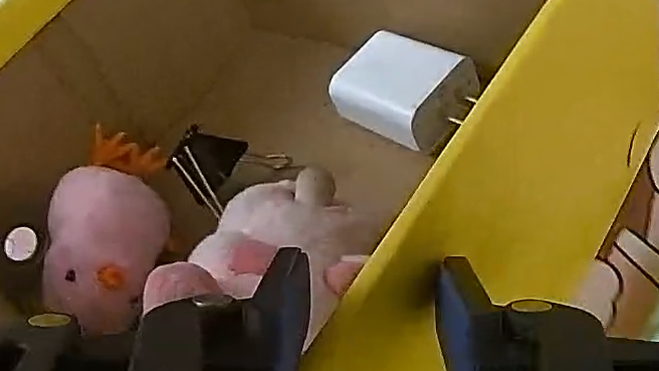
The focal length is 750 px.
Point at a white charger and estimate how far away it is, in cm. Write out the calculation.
Position in the image: (405, 89)
Edges: (382, 137), (424, 42)
Size in the image = sqrt((424 - 382)^2 + (137 - 42)^2) = 104 px
Actual size ≈ 4.0 cm
Distance = focal length * actual size / size in the image = 750 * 4.0 / 104 = 28.8 cm
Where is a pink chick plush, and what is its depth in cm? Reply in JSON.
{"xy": [103, 240], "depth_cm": 25.9}
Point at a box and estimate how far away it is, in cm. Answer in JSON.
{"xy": [556, 150], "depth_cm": 17.5}
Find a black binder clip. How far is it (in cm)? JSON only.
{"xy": [209, 165], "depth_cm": 32.8}
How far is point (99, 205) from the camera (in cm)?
26.9
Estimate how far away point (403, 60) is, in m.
0.287
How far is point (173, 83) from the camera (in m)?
0.355
